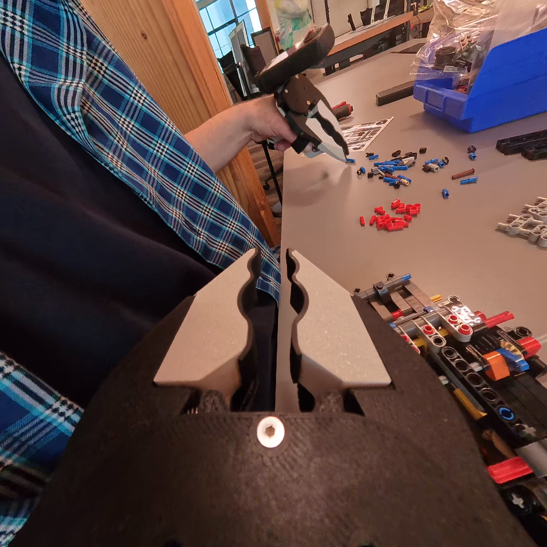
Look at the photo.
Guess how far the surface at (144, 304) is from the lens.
6.6in
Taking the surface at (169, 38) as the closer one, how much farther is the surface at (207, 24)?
163.4in
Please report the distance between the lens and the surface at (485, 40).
13.5in
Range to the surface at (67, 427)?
4.6in
